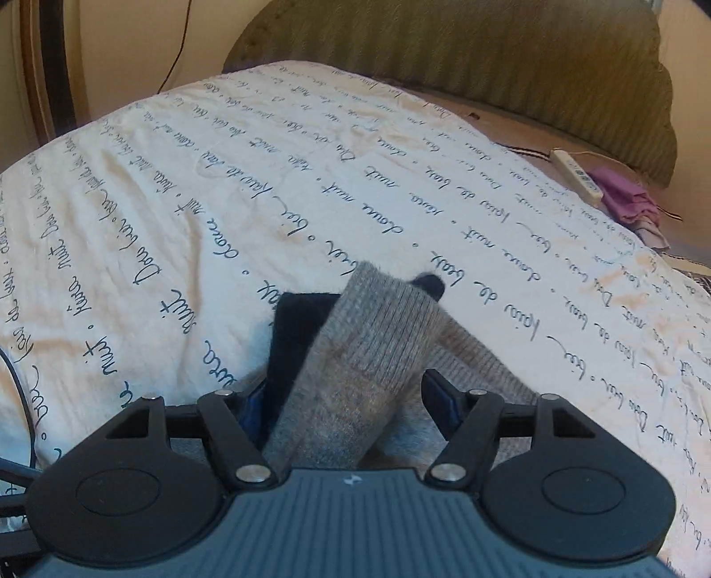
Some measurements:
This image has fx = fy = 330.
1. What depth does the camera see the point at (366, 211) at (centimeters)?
31.0
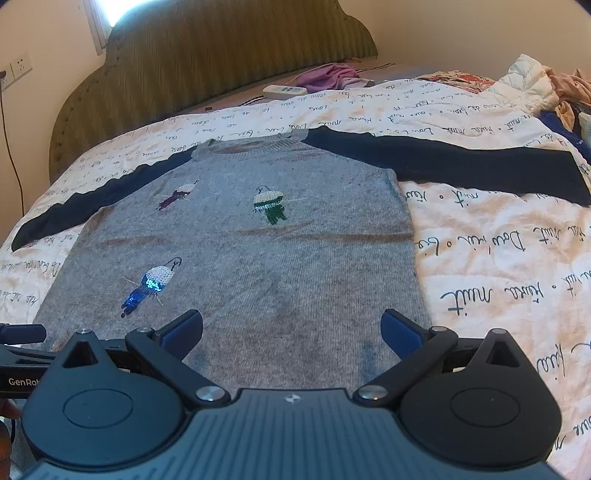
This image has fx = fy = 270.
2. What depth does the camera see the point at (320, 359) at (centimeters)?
16.7
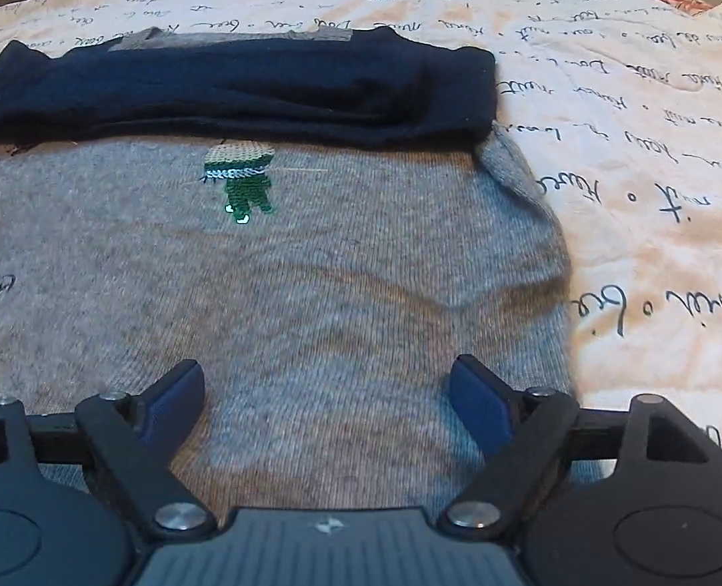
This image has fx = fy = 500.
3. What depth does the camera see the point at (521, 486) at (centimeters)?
6.6
